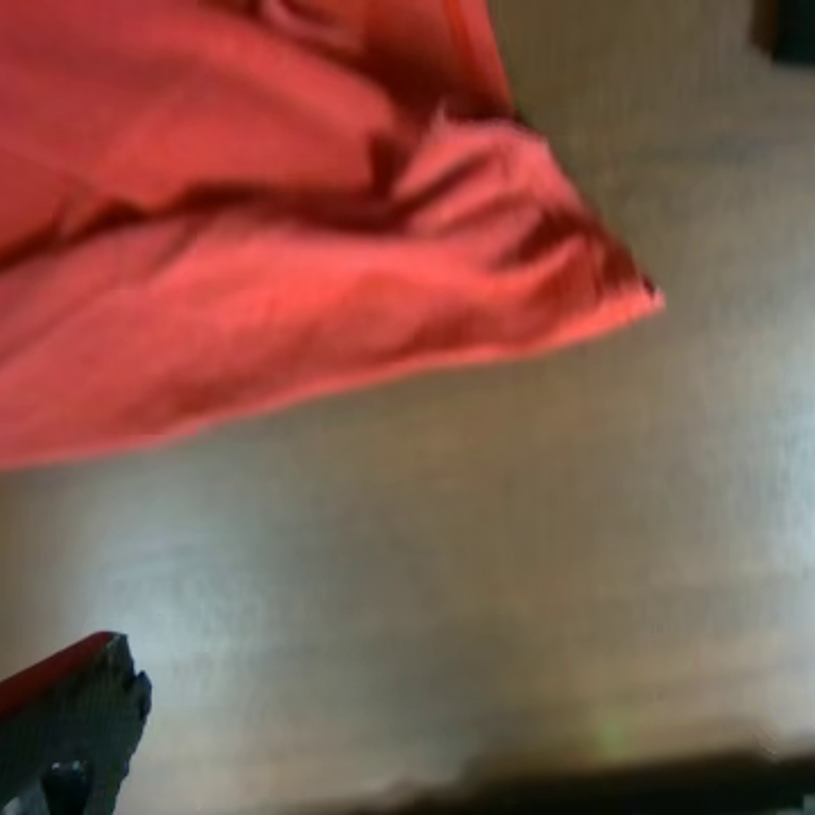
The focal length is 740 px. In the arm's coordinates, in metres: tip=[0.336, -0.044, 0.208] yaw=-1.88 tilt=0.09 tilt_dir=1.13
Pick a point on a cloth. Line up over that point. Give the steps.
Cloth: pixel (152, 216)
Going straight down, the gripper lands at: (530, 284)
Gap right in the picture ≈ -0.150 m
Gap up in the picture ≈ 0.021 m
Picture right, in the arm's axes = (cos(yaw), sin(yaw)) = (cos(-1.88), sin(-1.88)) = (-0.304, -0.953)
Picture up, in the arm's axes = (-sin(yaw), cos(yaw)) = (0.953, -0.304)
Move = gap right · picture right + gap up · picture up = -0.150 · (-0.304, -0.953) + 0.021 · (0.953, -0.304) = (0.066, 0.137) m
New position = tip + move = (0.336, -0.044) + (0.066, 0.137) = (0.402, 0.093) m
Distance to move = √(0.066² + 0.137²) = 0.152 m
Lined up already (within 0.02 m)? 0.152 ≥ 0.02, so no
